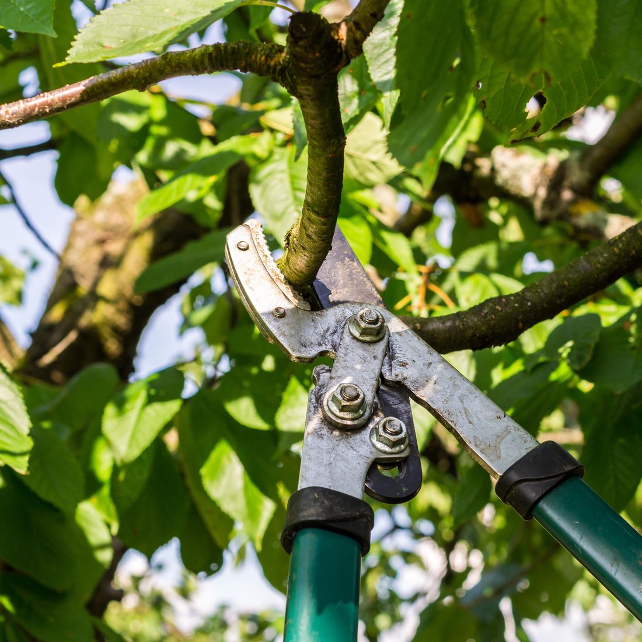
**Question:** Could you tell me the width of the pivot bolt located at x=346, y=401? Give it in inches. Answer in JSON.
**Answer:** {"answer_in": 0.7}

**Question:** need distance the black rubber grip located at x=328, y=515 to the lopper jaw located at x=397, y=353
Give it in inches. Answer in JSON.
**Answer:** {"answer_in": 4.7}

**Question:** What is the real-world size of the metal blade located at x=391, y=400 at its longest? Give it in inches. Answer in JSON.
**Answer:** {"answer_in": 6.0}

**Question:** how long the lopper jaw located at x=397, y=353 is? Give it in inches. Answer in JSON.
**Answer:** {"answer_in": 7.3}

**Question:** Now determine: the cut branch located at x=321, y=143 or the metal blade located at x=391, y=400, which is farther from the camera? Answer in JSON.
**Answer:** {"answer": "metal blade"}

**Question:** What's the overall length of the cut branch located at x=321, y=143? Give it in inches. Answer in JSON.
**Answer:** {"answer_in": 4.5}

